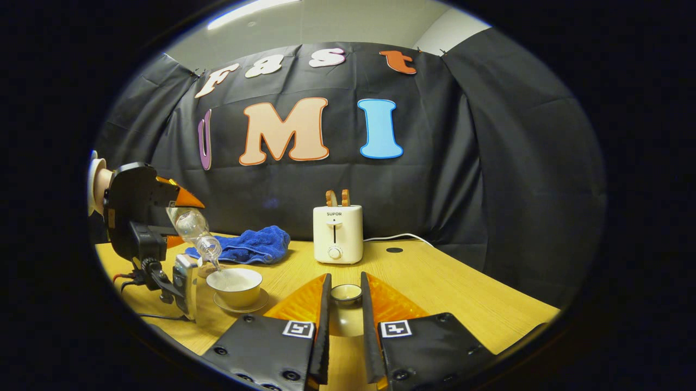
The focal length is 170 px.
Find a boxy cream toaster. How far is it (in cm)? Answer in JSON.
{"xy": [337, 219], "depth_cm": 43.7}
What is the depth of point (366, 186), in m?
0.678
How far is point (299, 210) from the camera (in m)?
0.694
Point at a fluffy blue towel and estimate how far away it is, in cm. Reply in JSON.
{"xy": [259, 246], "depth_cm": 43.5}
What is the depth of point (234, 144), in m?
0.644
